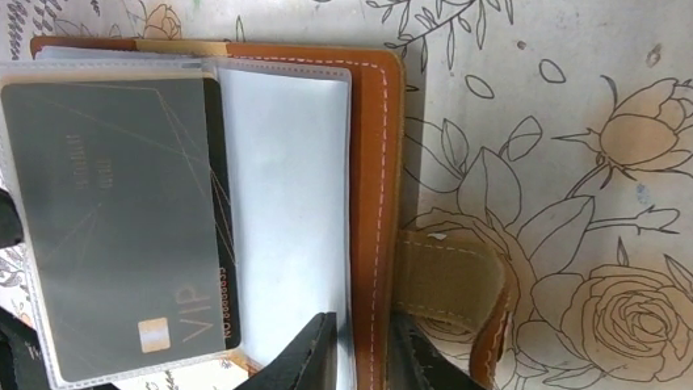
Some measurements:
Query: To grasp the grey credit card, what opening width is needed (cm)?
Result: 5.4 centimetres
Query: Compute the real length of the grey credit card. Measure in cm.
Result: 8.5 centimetres
